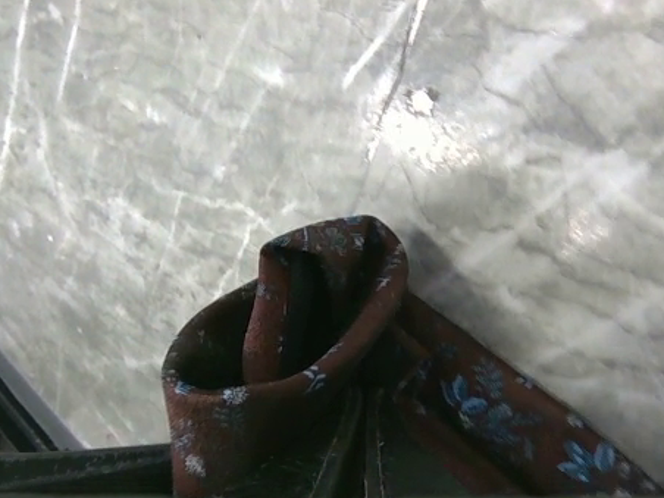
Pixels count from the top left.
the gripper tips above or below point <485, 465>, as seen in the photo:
above
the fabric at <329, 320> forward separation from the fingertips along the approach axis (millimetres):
8
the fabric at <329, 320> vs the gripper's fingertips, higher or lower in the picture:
higher
